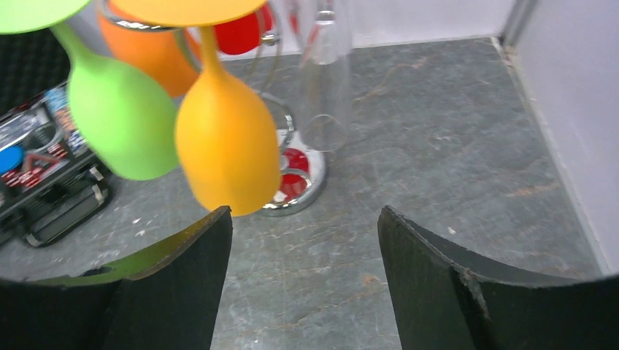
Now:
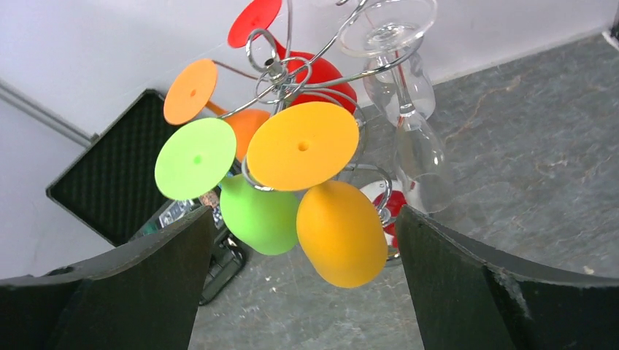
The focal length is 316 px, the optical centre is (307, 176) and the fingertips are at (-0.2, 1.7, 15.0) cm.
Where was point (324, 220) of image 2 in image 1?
[211, 123]
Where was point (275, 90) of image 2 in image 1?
out of view
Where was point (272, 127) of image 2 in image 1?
out of view
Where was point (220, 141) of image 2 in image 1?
out of view
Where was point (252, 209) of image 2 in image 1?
[118, 100]
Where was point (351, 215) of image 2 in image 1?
[244, 123]
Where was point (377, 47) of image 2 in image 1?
out of view
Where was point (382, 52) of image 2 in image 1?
out of view
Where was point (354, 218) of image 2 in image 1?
[247, 128]
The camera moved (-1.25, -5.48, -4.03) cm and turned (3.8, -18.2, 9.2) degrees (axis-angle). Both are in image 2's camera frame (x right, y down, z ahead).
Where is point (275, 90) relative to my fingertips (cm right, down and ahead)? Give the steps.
Same point in image 1: out of view, so can't triangulate
Estimated depth ~ 28.8 cm
Right of the camera = (x - centre x) * depth / focal length = (275 - 307) * 28.8 / 316 = -2.9 cm
Down from the camera = (y - centre y) * depth / focal length = (90 - 176) * 28.8 / 316 = -7.8 cm
Offset = (right, down, depth) - fingertips = (-2.9, -7.8, 28.8) - (-0.2, 1.7, 15.0) = (-2.7, -9.5, 13.8) cm
Would the fingertips close on that exact spot? no
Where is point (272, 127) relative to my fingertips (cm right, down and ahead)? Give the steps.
Same point in image 1: out of view, so can't triangulate
Estimated depth ~ 22.2 cm
Right of the camera = (x - centre x) * depth / focal length = (272 - 307) * 22.2 / 316 = -2.5 cm
Down from the camera = (y - centre y) * depth / focal length = (127 - 176) * 22.2 / 316 = -3.4 cm
Offset = (right, down, depth) - fingertips = (-2.5, -3.4, 22.2) - (-0.2, 1.7, 15.0) = (-2.3, -5.1, 7.2) cm
Would the fingertips close on that exact spot? no
